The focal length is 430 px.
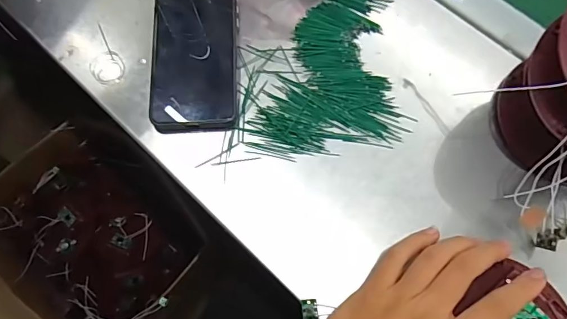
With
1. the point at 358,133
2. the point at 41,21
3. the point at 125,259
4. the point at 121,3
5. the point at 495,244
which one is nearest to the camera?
the point at 495,244

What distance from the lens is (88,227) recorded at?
0.75 metres

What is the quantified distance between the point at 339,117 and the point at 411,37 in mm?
110

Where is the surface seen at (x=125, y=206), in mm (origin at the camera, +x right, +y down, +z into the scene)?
(-303, 90, 804)

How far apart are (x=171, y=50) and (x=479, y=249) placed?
31.3 centimetres

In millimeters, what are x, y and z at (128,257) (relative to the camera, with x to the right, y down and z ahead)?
(-272, 173, 729)

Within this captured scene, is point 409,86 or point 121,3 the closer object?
point 409,86

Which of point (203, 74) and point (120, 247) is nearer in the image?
point (203, 74)

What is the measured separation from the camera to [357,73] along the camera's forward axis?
396 millimetres

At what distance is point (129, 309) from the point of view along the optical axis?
721mm

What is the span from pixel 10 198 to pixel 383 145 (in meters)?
0.68

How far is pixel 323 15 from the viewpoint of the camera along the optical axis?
0.42m

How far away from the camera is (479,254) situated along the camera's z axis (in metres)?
0.32

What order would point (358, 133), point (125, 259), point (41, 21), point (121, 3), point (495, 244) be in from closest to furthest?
1. point (495, 244)
2. point (358, 133)
3. point (41, 21)
4. point (121, 3)
5. point (125, 259)

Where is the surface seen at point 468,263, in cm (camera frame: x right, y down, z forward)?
(13.3, 7.5, 31.0)

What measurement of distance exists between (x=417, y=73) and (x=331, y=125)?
0.10m

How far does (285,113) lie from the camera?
0.39 meters

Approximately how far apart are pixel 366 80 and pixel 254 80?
10.2 cm

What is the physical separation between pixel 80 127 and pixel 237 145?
0.52m

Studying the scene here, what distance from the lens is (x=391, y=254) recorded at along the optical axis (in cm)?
33.3

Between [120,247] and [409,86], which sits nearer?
[409,86]

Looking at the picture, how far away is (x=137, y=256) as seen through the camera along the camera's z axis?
0.74 m

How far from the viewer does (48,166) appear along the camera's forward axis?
2.526 feet
